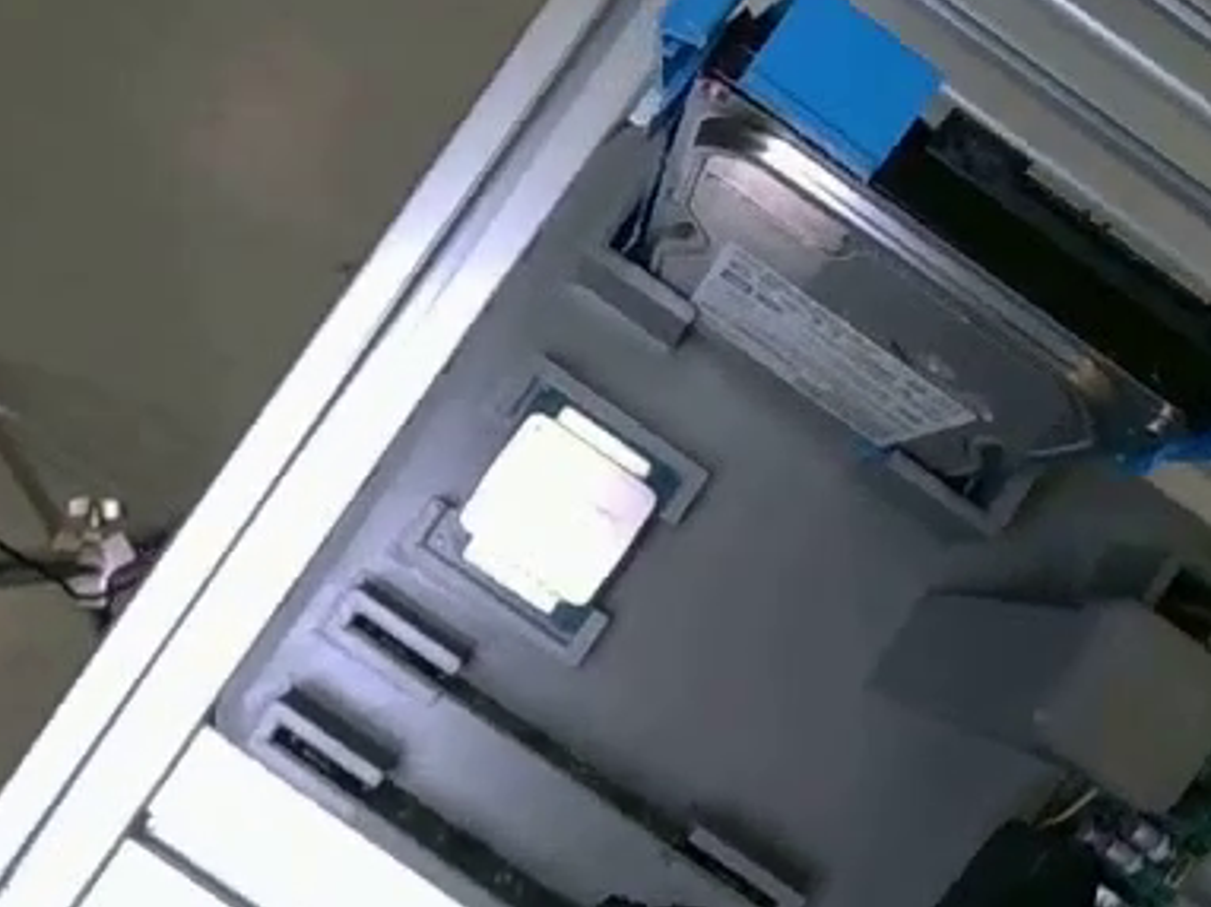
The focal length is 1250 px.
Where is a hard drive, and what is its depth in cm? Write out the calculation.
Position in the image: (857, 293)
Opposite edges: (680, 118), (1153, 443)
Size in the image = √((1153 − 680)² + (443 − 118)²) = 574 px
Actual size ≈ 9.8 cm
Distance from the camera = focal length × actual size ÷ size in the image = 1250 × 9.8 ÷ 574 = 21.3 cm
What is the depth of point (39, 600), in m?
1.192
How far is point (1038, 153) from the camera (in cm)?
35.2
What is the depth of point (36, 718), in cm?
119.2
